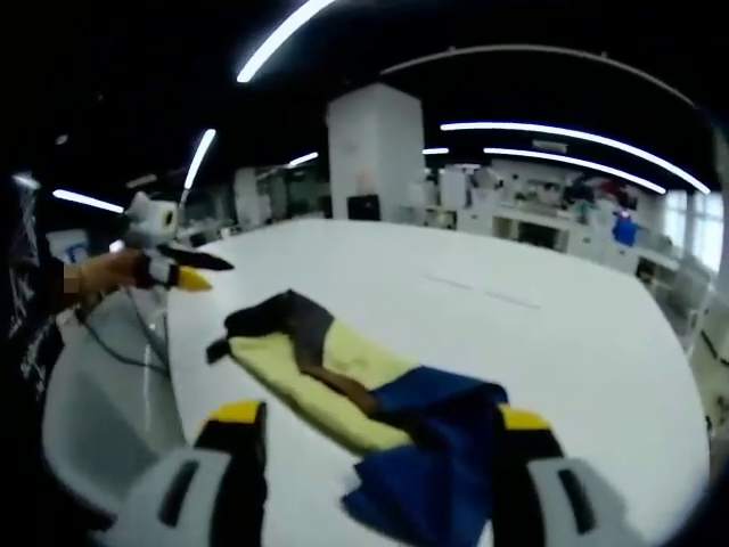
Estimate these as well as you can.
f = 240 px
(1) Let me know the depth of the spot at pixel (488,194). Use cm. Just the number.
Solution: 209.2
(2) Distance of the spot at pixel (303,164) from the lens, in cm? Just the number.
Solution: 489.0
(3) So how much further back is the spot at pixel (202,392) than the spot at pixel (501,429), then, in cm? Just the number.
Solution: 16.3
